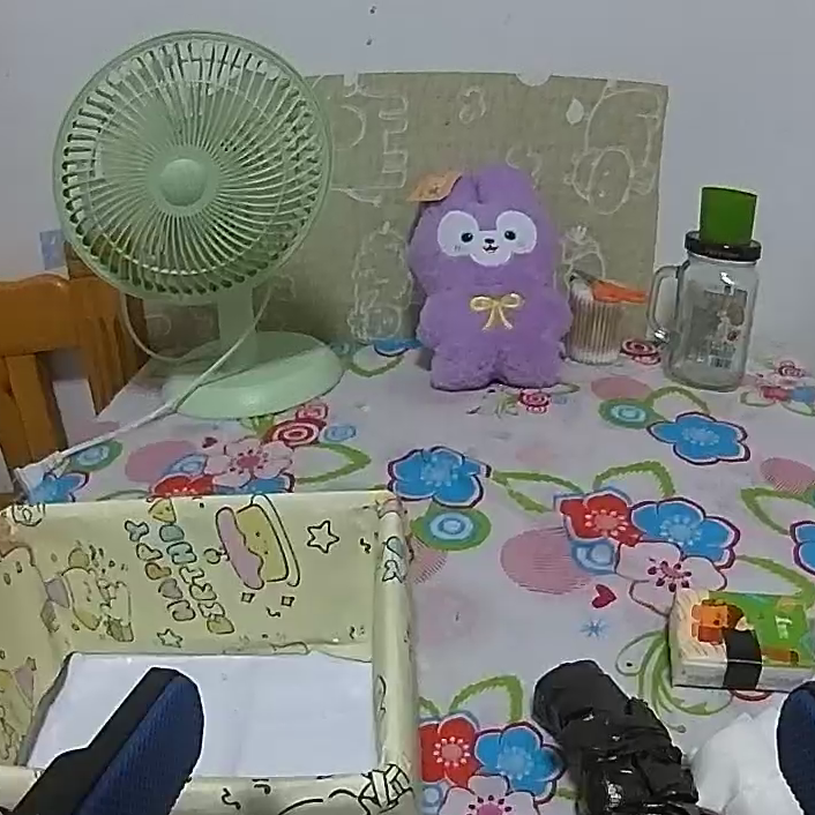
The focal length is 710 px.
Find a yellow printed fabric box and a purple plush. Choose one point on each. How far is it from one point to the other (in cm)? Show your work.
Yellow printed fabric box: at (200, 576), depth: about 30.6 cm
Purple plush: at (481, 248), depth: about 62.0 cm
Difference in the image plane: about 28.1 cm
Depth difference = 62.0 - 30.6 = 31.4 cm
Straight-line distance = sqrt(difference in the image plane^2 + depth difference^2) = sqrt(28.1^2 + 31.4^2) = 42.1 cm
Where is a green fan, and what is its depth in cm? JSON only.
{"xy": [193, 155], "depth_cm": 43.7}
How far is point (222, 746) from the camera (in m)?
0.285
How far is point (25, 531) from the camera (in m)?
0.286
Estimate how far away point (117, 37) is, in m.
0.559
